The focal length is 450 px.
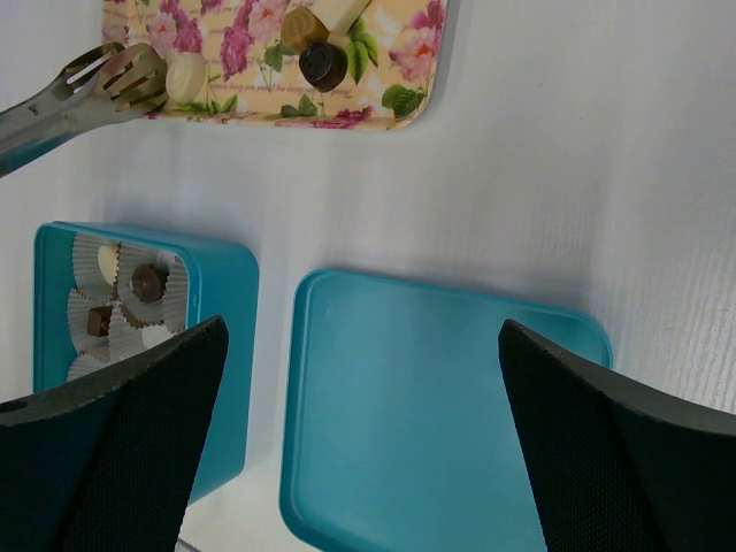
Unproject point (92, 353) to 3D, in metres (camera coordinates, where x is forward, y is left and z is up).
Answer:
(0.379, 0.236, -0.066)

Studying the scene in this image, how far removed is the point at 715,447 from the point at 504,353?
0.089 metres

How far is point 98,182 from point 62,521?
40.5 centimetres

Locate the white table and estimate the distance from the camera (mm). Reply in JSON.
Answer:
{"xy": [598, 173], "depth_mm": 215}

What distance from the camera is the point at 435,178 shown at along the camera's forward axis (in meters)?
0.254

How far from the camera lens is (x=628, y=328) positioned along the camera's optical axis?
213 mm

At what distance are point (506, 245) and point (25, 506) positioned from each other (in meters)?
0.218

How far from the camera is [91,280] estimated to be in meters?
0.383

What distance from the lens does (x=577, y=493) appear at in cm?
9.5

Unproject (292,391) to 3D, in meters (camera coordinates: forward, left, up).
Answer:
(0.310, 0.053, -0.080)

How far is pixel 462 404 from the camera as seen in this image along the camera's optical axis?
255 millimetres

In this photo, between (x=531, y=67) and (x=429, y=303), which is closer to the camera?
(x=531, y=67)

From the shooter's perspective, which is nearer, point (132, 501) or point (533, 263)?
point (132, 501)

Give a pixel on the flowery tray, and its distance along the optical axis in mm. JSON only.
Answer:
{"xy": [380, 98], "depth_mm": 264}

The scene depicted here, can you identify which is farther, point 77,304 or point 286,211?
point 77,304

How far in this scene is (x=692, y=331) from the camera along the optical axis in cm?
20.1

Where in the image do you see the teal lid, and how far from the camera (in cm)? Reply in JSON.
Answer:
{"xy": [437, 391], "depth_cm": 26.3}

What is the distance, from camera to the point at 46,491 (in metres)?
0.068

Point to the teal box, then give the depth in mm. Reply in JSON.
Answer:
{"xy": [219, 288], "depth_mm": 288}

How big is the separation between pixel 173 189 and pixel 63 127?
0.082 metres

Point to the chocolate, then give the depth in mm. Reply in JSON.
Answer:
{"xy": [323, 63], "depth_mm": 263}

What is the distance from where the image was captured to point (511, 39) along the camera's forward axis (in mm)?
230
